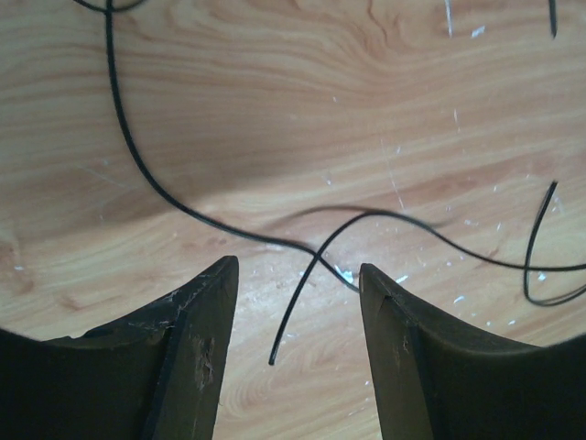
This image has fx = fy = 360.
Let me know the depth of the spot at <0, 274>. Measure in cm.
It's roughly 15.3cm from the lens.
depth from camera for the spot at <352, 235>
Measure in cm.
Roughly 21.0cm.
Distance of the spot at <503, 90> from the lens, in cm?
That's 21.9cm.
